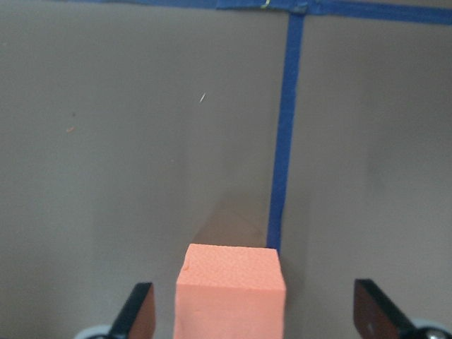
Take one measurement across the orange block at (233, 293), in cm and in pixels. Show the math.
Physical span ≈ 5.6 cm
Opposite edges: (176, 291), (285, 295)
Span in the image = √((285 - 176)² + (295 - 291)²) = 109 px
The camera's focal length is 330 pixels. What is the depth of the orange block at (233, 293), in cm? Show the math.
Depth = focal length · physical span / span in the image = 330 · 5.6 / 109 = 17.0 cm
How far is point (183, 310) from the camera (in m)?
0.17
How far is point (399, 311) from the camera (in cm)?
11.5
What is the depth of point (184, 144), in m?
0.21
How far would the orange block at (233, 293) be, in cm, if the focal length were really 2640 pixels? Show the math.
Depth = focal length · physical span / span in the image = 2640 · 5.6 / 109 = 135.6 cm
